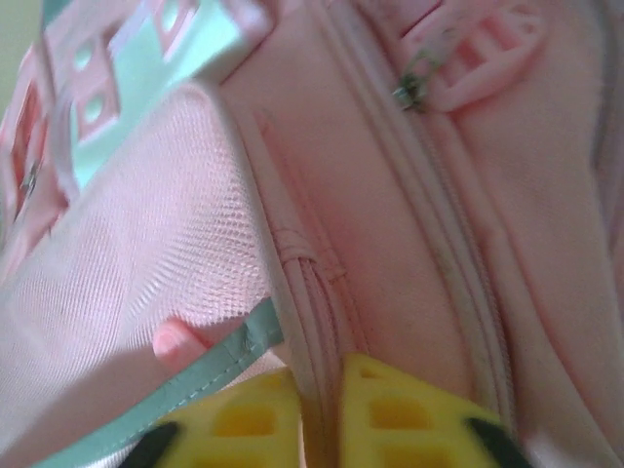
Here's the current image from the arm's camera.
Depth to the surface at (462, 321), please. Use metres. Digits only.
0.098

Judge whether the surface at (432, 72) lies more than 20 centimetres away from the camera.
No.

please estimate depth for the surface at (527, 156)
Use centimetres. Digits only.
10.2

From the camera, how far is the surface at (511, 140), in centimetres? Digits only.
10.4

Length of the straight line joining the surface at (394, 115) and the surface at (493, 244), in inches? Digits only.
1.8

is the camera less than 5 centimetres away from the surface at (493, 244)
No.

